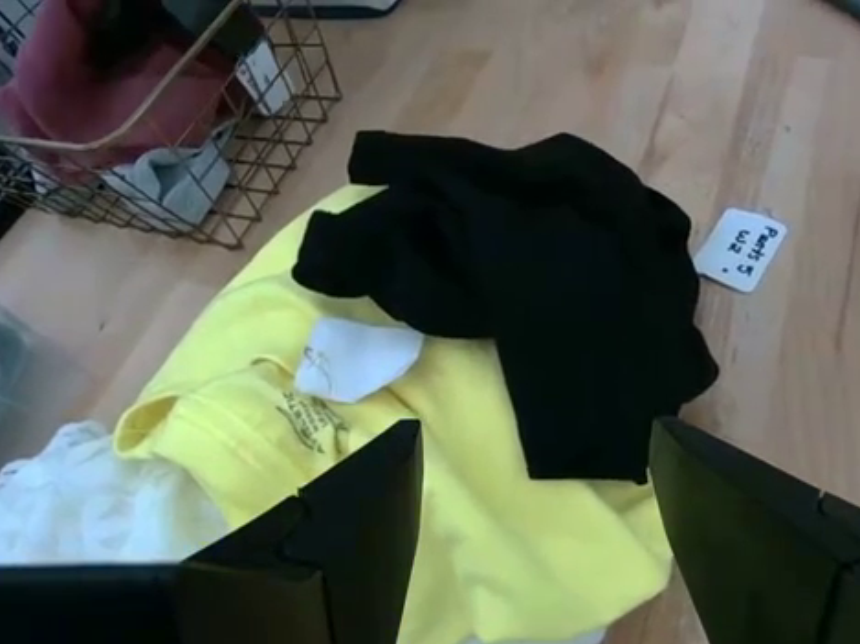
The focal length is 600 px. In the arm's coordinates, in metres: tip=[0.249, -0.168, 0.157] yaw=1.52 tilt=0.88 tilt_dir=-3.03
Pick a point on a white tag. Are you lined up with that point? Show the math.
White tag: at (743, 250)
Spot straight below the gripper: (571, 541)
Offset right in the image ≈ 0.100 m
Offset up in the image ≈ 0.157 m
Image right, in the arm's axes = (cos(yaw), sin(yaw)) = (cos(1.52), sin(1.52)) = (0.051, 0.999)
Image up, in the arm's axes = (-sin(yaw), cos(yaw)) = (-0.999, 0.051)
Move = offset right × image right + offset up × image up = 0.100 × (0.051, 0.999) + 0.157 × (-0.999, 0.051) = (-0.152, 0.108) m
Goal = tip + move = (0.249, -0.168) + (-0.152, 0.108) = (0.097, -0.060) m
Distance to move = √((-0.152)² + 0.108²) = 0.186 m
Lined up (within 0.02 m)? 0.186 ≥ 0.02, so no
